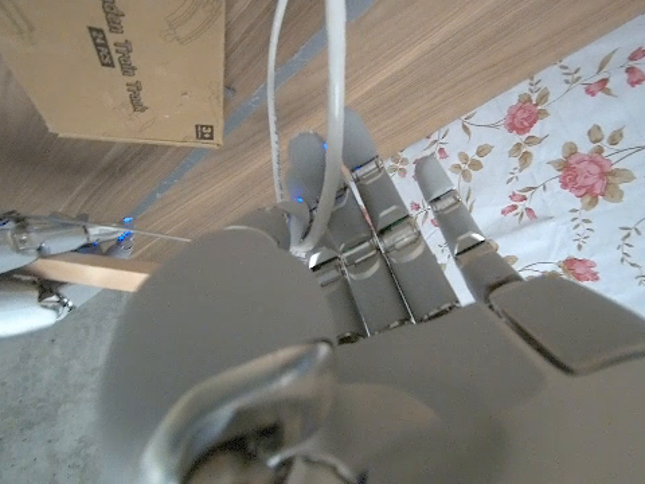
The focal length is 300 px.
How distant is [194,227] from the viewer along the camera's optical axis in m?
0.68

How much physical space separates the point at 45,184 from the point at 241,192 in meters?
0.27

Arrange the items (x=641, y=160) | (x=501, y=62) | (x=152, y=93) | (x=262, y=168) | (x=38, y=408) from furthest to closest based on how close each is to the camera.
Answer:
(x=38, y=408) → (x=262, y=168) → (x=501, y=62) → (x=641, y=160) → (x=152, y=93)

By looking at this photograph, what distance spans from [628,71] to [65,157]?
74.2 cm

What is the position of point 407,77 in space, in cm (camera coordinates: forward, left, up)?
(39.3, -11.5, 20.2)

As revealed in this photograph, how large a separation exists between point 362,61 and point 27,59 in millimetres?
297

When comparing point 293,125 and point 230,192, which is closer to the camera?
point 293,125

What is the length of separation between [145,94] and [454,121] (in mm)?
441

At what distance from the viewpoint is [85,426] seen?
0.68 meters

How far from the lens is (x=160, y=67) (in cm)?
26.2

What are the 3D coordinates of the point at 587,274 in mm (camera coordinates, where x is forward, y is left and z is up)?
(348, -340, -39)

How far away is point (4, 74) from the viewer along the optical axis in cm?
32.3

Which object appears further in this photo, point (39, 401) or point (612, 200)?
point (39, 401)

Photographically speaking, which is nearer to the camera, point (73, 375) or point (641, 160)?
point (641, 160)

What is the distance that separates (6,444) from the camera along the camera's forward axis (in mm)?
595

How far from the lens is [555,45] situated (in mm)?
380

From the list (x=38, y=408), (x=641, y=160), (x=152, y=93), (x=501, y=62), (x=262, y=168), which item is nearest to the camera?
(x=152, y=93)

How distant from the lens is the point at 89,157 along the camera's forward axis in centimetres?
44.2

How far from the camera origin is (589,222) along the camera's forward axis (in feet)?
1.16

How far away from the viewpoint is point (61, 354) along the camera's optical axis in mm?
691

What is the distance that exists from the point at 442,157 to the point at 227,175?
1.209ft

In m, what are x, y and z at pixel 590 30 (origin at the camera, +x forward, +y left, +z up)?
(0.365, -0.355, 0.257)

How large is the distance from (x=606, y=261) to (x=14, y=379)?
39.53 inches
